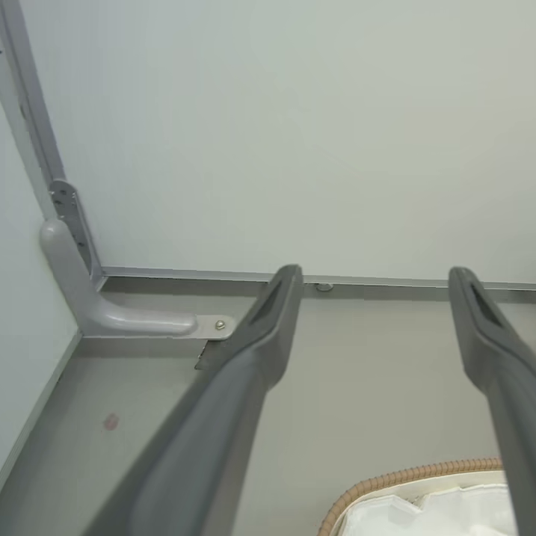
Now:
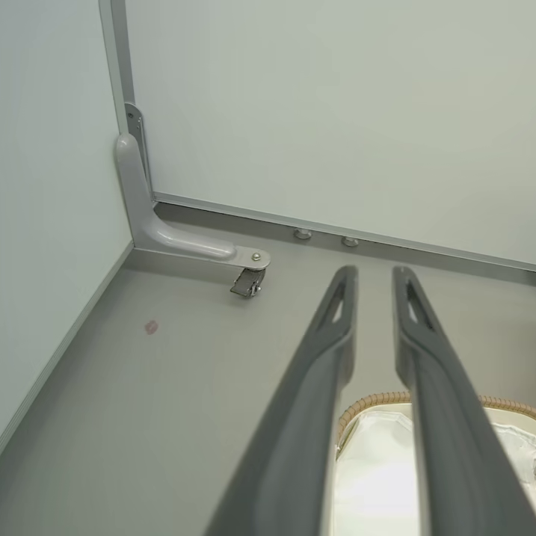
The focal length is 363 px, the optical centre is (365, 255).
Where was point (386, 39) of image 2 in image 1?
[327, 80]
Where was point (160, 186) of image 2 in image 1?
[108, 259]
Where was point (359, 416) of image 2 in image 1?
[346, 511]
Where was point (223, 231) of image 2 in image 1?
[185, 295]
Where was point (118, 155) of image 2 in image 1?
[46, 243]
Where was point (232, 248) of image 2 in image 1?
[192, 319]
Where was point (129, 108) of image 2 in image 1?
[59, 185]
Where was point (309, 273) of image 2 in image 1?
hidden
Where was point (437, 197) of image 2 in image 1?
[406, 231]
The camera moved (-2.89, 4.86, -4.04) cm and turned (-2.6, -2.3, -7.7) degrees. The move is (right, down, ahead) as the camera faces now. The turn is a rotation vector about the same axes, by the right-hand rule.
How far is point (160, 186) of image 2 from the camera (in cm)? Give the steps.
Match in image 1: (108, 259)
Lens distortion: too large to triangulate
Estimated depth ~ 63.8 cm
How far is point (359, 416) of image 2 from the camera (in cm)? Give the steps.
Match in image 1: (346, 511)
Lens distortion: too large to triangulate
Estimated depth ~ 38.3 cm
